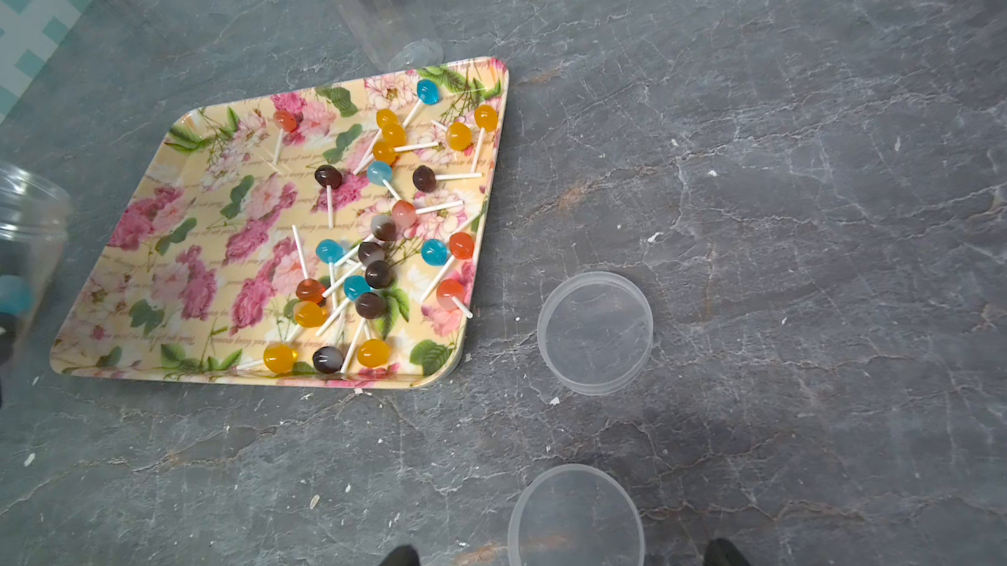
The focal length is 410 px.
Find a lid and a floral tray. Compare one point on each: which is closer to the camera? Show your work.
Lid: at (576, 532), depth ~ 17.2 cm
Floral tray: at (185, 298), depth ~ 27.7 cm
Comparison: 17.2 < 27.7
Answer: lid
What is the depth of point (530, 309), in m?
0.218
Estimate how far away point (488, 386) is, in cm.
20.7
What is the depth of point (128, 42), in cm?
46.2
